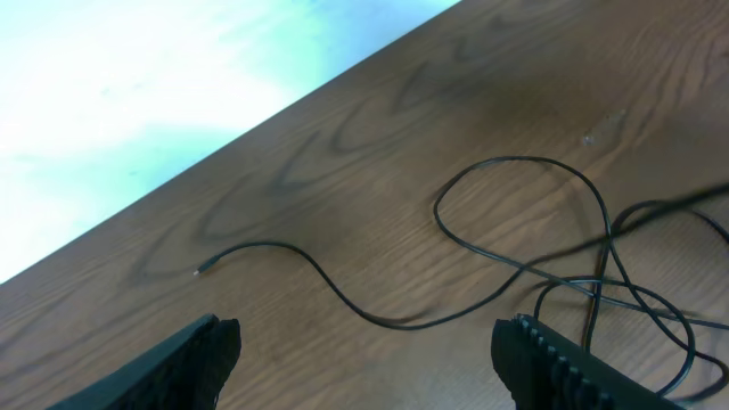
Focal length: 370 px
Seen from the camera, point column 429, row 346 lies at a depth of 38.4cm.
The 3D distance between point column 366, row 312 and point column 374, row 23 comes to 39.8cm.
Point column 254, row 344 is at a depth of 39.8cm.
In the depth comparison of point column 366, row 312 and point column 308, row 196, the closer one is point column 366, row 312.
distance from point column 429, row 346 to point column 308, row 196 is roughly 23.0cm
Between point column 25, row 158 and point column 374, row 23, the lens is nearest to point column 25, row 158.
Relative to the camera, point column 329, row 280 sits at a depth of 42.1cm.
